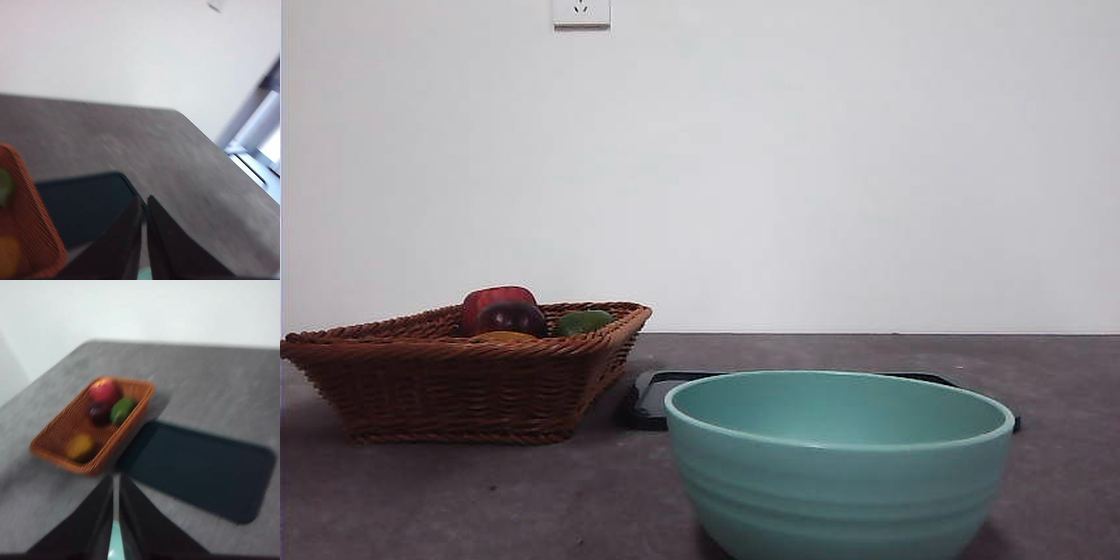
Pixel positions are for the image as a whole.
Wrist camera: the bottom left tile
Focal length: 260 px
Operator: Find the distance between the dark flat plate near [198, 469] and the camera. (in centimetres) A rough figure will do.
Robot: about 49 cm
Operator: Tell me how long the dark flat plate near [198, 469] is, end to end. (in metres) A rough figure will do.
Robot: about 0.27 m
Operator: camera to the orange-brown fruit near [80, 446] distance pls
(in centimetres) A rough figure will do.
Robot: about 55 cm
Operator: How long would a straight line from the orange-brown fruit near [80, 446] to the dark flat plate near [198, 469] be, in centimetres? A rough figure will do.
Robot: about 24 cm
